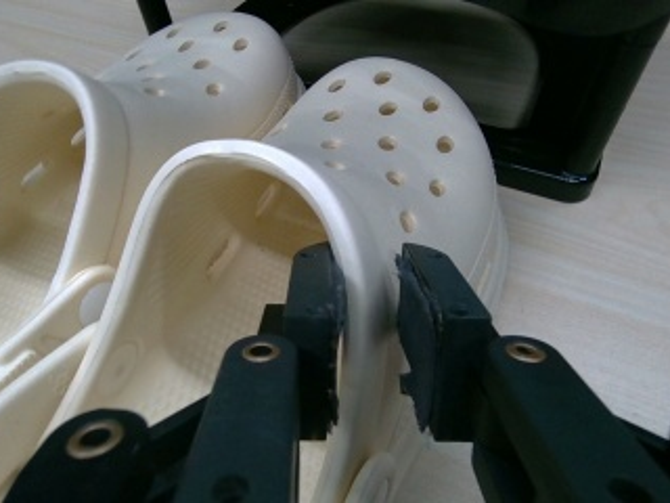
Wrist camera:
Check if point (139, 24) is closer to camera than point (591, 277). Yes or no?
No.

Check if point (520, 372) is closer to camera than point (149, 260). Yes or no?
Yes.

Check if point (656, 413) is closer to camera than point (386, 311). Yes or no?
No.

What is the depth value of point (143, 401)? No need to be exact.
About 0.15 m.

